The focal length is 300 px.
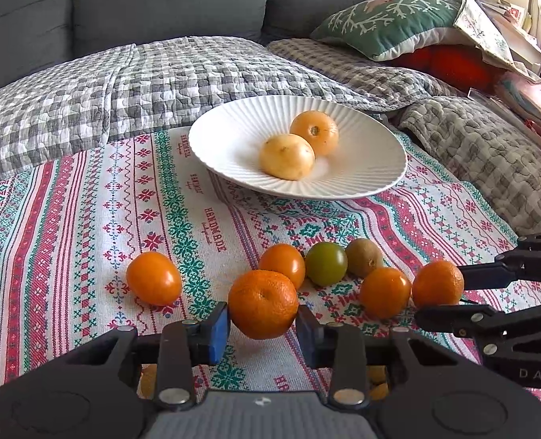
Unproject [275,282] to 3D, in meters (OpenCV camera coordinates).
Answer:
(0.002, 0.031, 0.141)

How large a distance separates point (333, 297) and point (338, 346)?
10.9 cm

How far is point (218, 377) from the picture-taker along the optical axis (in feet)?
0.48

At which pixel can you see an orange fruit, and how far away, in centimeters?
[315,132], 29.1 centimeters

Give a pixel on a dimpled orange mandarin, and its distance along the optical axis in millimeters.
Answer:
(263, 303), 136 millimeters

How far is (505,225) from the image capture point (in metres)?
0.26

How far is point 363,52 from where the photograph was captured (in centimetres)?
49.0

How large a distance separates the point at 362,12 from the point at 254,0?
34.8cm

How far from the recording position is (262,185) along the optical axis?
21.8 centimetres

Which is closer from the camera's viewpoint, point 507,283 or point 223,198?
point 507,283

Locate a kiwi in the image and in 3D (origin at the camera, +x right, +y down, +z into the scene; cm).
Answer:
(364, 256), at (6.6, 2.5, 19.8)

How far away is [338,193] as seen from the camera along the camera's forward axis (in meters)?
0.22

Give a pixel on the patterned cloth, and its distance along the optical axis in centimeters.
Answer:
(72,229), 21.7 centimeters

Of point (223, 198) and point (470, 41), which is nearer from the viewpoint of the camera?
point (223, 198)

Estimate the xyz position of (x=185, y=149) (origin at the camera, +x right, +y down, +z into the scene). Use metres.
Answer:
(-0.094, -0.079, 0.316)

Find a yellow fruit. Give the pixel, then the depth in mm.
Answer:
(287, 155), 253 mm

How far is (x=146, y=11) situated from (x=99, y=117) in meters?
0.55

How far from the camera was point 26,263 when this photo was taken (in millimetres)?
181

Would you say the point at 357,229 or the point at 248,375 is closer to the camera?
the point at 248,375

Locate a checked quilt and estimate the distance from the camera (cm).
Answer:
[132, 86], 33.8 cm

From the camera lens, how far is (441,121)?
36.1 cm

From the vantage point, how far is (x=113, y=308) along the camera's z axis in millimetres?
167

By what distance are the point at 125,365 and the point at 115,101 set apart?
1.157ft
